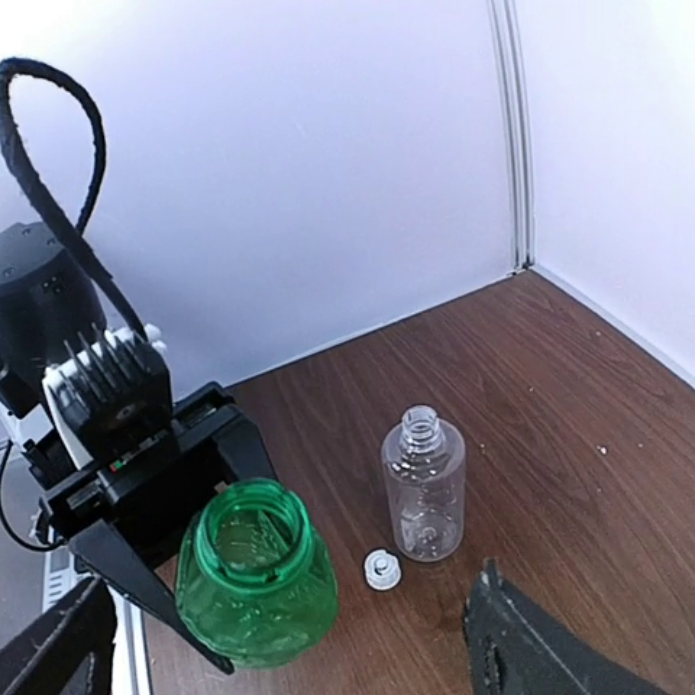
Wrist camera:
Looking from the camera, where would a wedge on the white cap @ (381, 565) stop it from drifting sideways into the green bottle @ (255, 575), right or left?
A: left
B: right
A
Going left to right through the image, is the green bottle @ (255, 575) the first of the white cap @ (381, 565) and the green bottle @ (255, 575) you would count?
A: yes
B: no
A
In a camera coordinate system whose z axis points into the scene, would the green bottle @ (255, 575) sit at a lower z than the white cap @ (381, 565)?
A: no
B: yes
B
